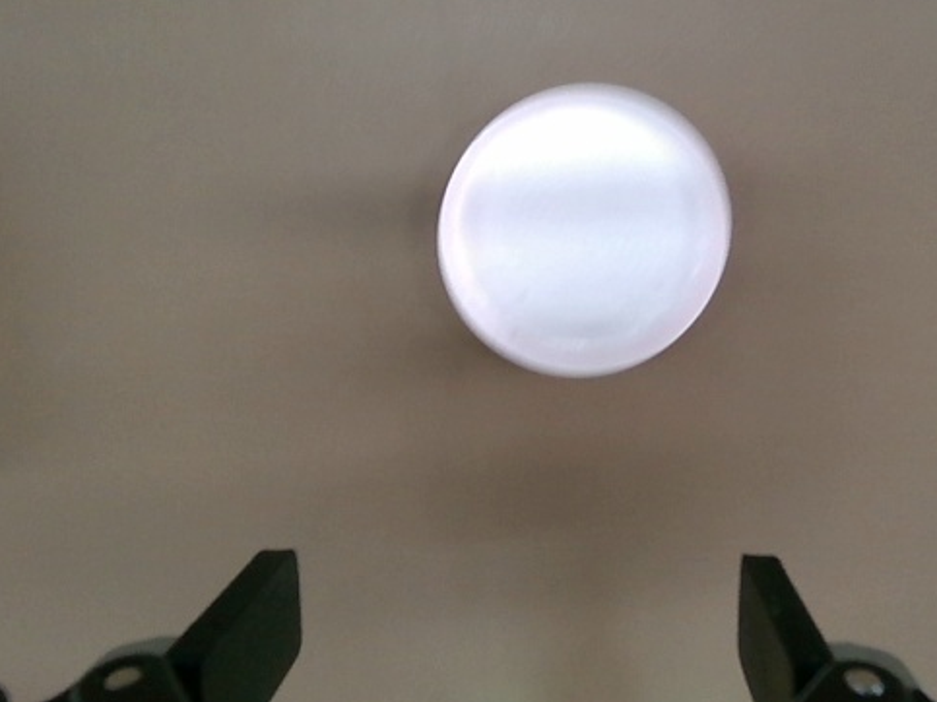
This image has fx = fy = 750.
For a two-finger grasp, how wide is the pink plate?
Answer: 18.6 cm
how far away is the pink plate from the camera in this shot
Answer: 49.4 cm
